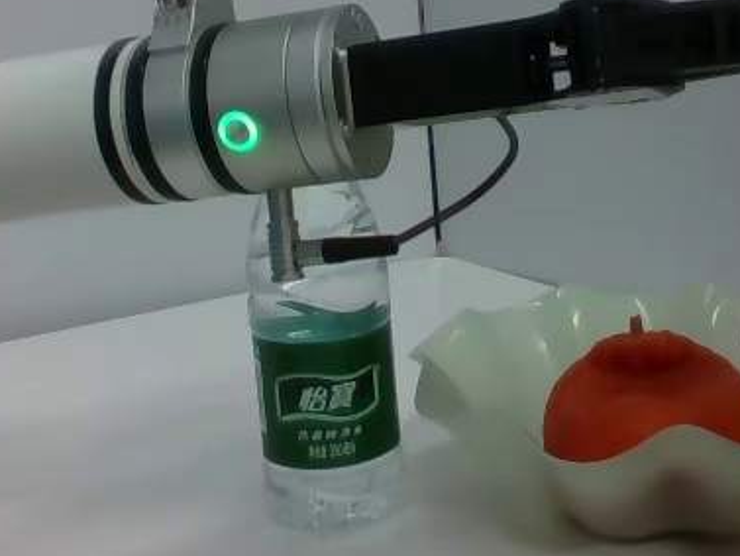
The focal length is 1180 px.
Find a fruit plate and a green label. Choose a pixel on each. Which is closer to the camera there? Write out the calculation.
Fruit plate: pixel (493, 364), depth ≈ 57.5 cm
Green label: pixel (328, 393), depth ≈ 48.3 cm
Compare the depths: 48.3 < 57.5
Closer: green label
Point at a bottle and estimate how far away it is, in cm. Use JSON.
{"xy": [322, 319], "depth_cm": 48.2}
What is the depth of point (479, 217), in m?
0.952
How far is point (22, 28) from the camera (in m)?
0.848
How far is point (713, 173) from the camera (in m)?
0.718
